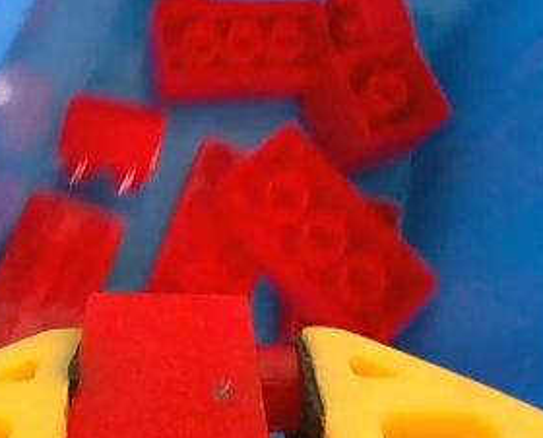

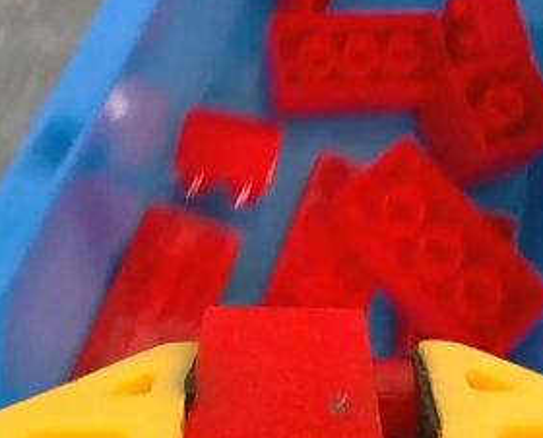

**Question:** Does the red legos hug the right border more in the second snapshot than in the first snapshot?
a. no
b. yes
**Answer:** b

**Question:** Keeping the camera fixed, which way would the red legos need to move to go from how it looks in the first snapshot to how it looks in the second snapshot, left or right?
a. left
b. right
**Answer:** b

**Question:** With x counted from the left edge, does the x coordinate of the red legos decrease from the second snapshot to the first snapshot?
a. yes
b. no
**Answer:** a

